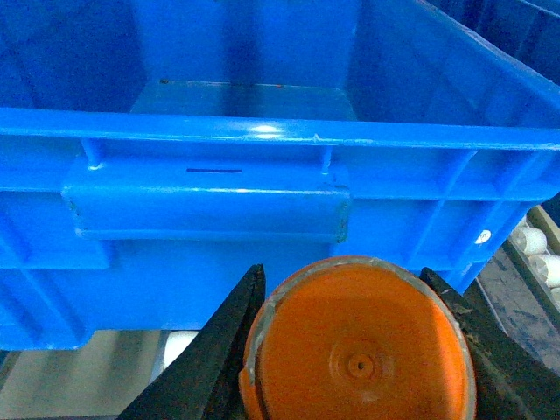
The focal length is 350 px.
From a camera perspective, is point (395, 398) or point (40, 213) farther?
point (40, 213)

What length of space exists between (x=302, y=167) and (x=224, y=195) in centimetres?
3.1

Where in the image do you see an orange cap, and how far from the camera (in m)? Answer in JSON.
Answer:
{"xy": [359, 351], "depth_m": 0.066}

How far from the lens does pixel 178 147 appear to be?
12.6 cm

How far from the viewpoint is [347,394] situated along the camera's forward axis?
63 millimetres

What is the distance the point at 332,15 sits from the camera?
462mm

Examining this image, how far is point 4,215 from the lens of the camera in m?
0.140

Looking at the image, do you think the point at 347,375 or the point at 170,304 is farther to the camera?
the point at 170,304

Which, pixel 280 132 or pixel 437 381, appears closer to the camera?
pixel 437 381

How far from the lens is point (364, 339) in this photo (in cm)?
6.6

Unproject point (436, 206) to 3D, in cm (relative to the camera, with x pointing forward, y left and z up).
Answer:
(15.5, -6.7, 0.5)

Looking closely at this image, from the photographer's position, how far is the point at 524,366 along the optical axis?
64mm

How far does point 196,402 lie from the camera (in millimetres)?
58

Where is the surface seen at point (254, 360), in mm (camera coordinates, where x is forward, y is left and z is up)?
(65, 6, -26)

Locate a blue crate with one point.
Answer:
(263, 131)

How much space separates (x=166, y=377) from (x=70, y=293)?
0.494ft

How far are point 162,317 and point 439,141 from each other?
0.555 ft

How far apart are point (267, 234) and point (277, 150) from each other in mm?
33

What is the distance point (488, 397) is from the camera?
2.48 inches
